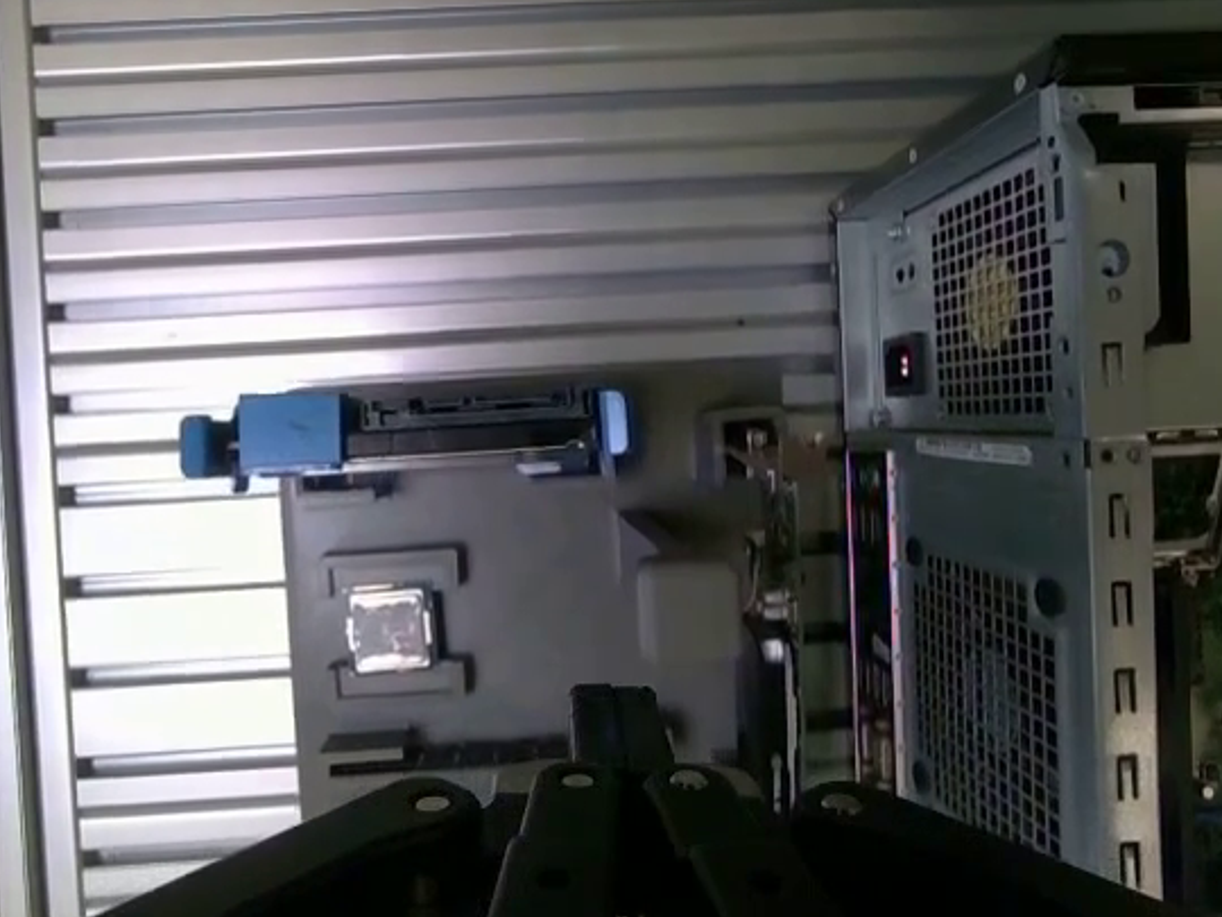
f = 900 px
Does a 10 mm opening suffice to grasp the small square silver processor chip across its width? (yes/no)
Answer:
no
What depth does the camera see the small square silver processor chip at?
Answer:
Depth: 369 mm.
